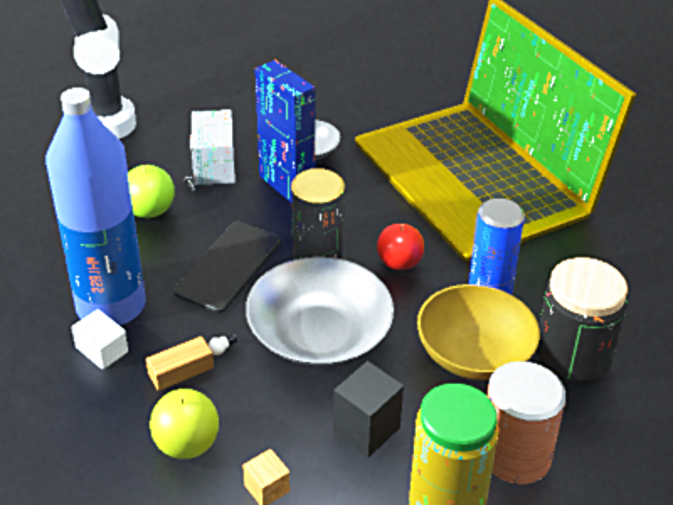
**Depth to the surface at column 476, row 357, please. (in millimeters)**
1191 millimeters.

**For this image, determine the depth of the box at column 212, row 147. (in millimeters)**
1387 millimeters.

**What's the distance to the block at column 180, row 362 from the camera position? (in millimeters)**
1143 millimeters.

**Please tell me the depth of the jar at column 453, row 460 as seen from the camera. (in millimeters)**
935 millimeters.

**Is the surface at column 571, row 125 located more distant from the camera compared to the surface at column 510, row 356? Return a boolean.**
True

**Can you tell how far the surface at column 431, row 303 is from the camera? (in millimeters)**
1208 millimeters.

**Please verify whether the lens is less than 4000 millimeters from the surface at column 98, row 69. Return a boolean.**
True

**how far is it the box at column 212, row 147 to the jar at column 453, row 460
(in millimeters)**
627 millimeters.

